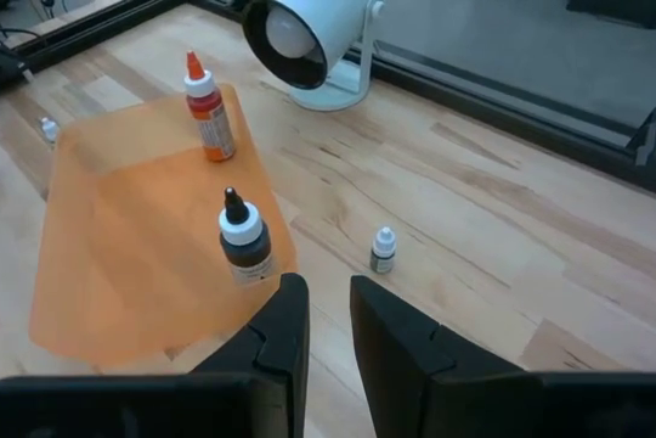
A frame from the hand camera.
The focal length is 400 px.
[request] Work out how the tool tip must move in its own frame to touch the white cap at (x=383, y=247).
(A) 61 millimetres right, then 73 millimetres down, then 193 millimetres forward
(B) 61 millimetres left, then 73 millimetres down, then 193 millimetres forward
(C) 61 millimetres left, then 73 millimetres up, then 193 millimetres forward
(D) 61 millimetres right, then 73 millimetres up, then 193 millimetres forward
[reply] A
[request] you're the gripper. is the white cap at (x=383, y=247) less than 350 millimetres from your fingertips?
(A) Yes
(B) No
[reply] A
